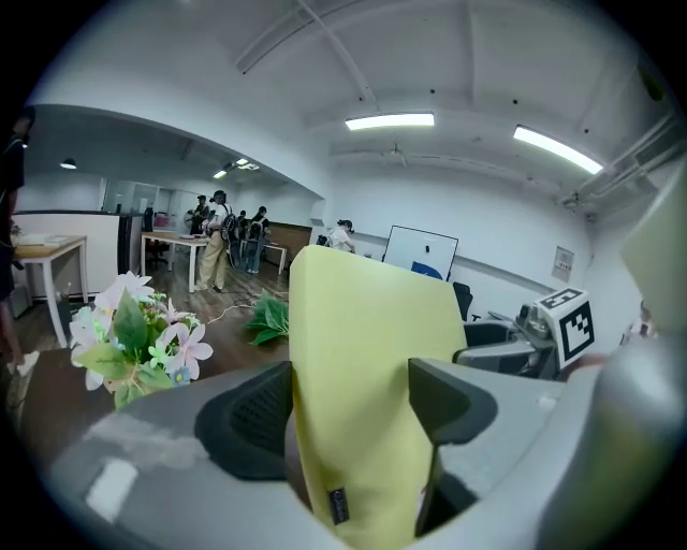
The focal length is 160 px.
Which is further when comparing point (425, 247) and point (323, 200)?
point (323, 200)

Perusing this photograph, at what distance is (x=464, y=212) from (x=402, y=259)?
141.2 centimetres

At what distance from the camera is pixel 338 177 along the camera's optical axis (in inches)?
136.38

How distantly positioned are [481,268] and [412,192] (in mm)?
1853

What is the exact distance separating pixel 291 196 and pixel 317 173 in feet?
5.039

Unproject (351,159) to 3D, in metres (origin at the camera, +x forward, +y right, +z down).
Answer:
(3.151, 0.061, -2.725)

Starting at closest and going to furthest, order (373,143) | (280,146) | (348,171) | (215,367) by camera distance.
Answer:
1. (215,367)
2. (280,146)
3. (373,143)
4. (348,171)

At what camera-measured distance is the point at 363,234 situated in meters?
3.330

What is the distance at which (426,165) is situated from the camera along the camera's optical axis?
255.7 cm

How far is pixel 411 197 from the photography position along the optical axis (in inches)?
108.69

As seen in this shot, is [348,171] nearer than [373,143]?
No

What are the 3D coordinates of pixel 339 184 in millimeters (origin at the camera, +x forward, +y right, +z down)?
(3459, -212, -2253)

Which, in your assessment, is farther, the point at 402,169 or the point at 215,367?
the point at 402,169

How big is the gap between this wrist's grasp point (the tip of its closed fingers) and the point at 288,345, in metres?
0.375

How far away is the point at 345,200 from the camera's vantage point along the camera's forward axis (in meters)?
3.418

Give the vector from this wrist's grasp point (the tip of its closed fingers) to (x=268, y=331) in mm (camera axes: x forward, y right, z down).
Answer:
(306, -232, 89)

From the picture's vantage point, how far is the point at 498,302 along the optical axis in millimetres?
2222

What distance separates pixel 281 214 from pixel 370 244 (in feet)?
9.700

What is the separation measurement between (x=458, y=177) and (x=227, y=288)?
4459 millimetres

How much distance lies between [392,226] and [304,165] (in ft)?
6.828

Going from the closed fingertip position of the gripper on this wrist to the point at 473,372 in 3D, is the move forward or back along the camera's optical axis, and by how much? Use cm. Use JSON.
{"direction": "back", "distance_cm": 5.3}

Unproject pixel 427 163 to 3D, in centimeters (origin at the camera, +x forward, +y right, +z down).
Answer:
(249.8, 149.1, -221.0)

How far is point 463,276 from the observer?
2.505 m

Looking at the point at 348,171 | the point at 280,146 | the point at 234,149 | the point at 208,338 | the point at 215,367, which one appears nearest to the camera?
the point at 215,367

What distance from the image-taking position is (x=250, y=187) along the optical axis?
199.95 inches

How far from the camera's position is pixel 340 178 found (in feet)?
11.271

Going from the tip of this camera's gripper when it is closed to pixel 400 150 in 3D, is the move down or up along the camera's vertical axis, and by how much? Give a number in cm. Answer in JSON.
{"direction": "up", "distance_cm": 225.0}
